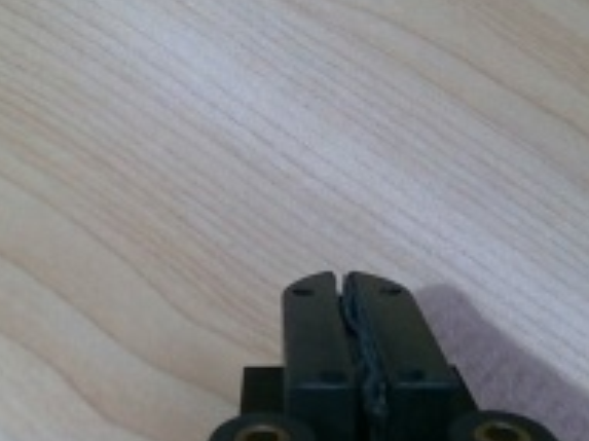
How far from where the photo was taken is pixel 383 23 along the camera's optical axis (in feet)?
0.56

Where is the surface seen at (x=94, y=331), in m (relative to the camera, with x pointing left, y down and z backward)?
(0.044, 0.024, -0.144)

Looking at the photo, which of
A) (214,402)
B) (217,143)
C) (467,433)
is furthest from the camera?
(217,143)

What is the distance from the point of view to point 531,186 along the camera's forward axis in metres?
0.16

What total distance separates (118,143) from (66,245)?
0.089 feet

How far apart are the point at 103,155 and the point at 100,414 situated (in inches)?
2.36

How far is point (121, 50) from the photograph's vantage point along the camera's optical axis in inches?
6.62

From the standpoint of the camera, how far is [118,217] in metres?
0.15

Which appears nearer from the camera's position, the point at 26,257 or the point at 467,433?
the point at 467,433

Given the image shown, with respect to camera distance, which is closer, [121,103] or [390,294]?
[390,294]

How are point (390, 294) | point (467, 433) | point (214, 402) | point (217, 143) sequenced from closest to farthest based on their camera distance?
point (467, 433) < point (390, 294) < point (214, 402) < point (217, 143)

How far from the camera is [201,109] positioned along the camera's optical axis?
0.535 ft

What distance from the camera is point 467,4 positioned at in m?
0.17

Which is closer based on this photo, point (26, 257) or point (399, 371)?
point (399, 371)

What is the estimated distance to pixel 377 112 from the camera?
0.538 ft

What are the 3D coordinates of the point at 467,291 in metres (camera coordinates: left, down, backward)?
(-0.038, 0.016, -0.149)

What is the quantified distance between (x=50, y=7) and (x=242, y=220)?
0.07 m

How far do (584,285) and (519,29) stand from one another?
0.07m

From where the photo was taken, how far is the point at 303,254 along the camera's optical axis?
0.496 feet

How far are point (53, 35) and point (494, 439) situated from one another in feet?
0.48

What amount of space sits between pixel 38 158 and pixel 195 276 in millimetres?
47

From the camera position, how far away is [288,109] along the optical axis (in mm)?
164

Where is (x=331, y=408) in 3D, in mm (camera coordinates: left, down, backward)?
(-4, 21, -73)
